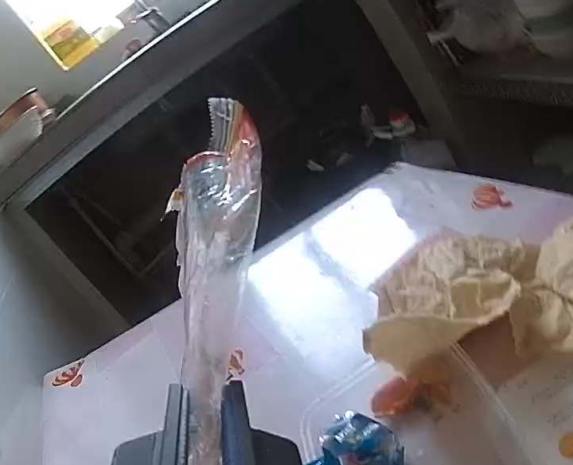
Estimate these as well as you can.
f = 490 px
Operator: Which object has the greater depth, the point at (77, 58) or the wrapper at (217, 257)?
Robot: the point at (77, 58)
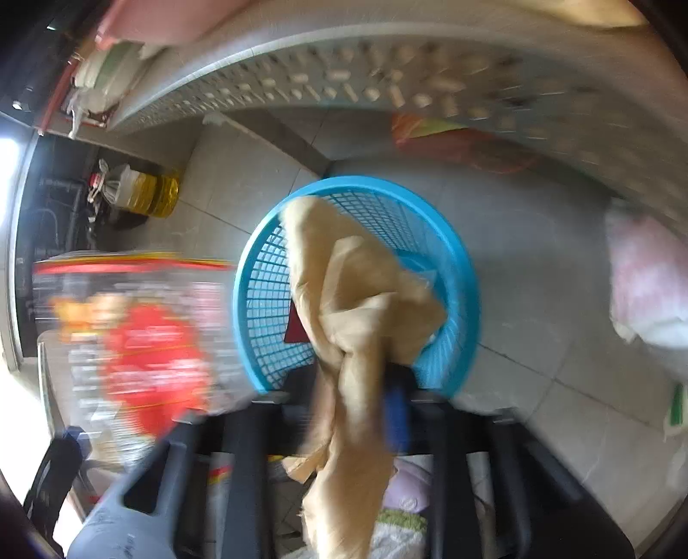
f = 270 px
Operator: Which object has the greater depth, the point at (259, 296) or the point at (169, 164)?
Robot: the point at (169, 164)
